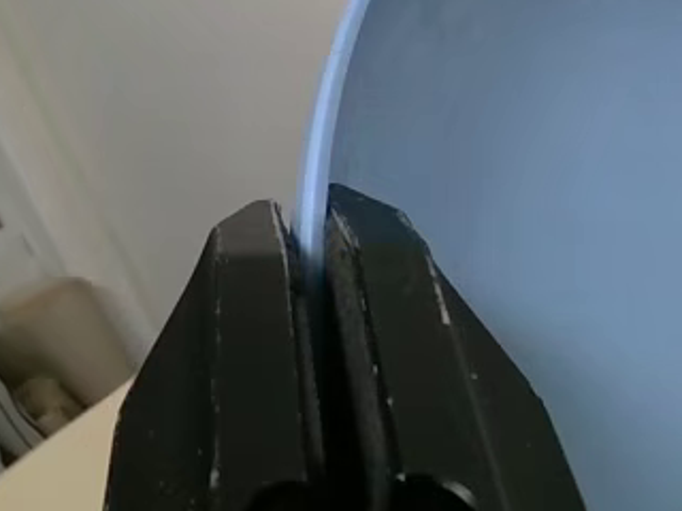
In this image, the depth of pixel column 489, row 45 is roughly 13.7 cm.
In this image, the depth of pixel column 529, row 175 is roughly 14.0 cm.
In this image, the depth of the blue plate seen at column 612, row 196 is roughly 14.9 cm.
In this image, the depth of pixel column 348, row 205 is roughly 8.7 cm.
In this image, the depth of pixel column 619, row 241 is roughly 14.7 cm.
